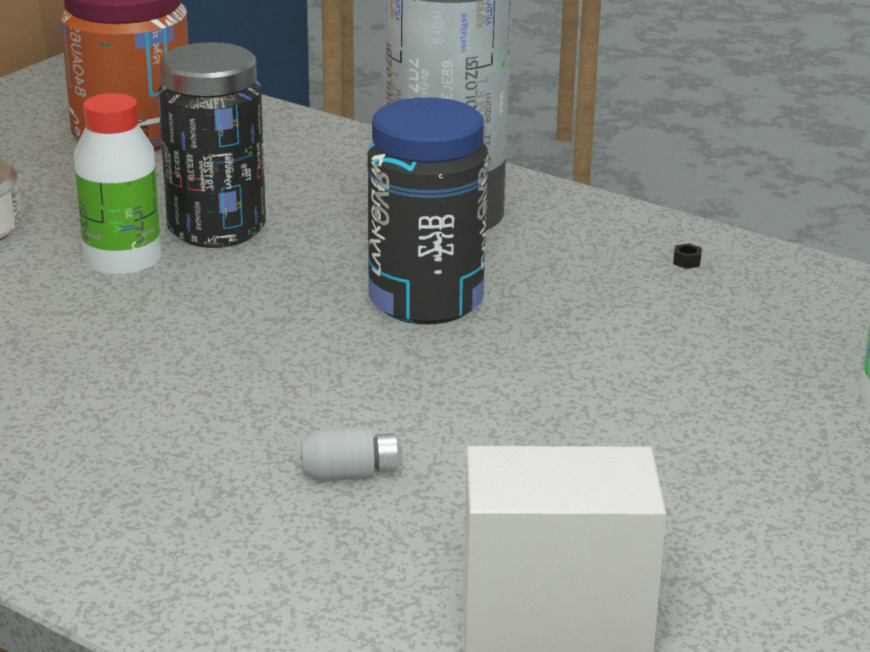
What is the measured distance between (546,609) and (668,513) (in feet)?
0.437

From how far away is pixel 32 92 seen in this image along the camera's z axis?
129.1cm

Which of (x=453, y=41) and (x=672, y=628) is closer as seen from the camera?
(x=672, y=628)

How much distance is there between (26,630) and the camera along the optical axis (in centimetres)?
76.4

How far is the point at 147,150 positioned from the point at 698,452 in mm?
369

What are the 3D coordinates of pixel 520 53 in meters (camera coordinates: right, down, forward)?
(0.167, -0.536, 3.455)

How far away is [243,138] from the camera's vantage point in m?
1.038

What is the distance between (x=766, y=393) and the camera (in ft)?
3.044

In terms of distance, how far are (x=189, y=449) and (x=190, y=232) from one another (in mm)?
223

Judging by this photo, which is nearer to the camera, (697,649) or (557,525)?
(557,525)

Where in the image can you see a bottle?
(116, 188)

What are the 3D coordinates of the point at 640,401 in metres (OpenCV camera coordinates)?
(0.107, 0.039, 0.919)

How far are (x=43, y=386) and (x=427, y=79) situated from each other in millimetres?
291

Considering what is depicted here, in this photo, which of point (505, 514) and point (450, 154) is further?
point (450, 154)

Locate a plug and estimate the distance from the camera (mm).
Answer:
[349,453], 837 mm

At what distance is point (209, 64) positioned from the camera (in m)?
1.026

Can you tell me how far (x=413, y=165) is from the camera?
0.940 metres

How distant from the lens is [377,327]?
98.5 cm

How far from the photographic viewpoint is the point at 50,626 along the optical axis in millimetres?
753
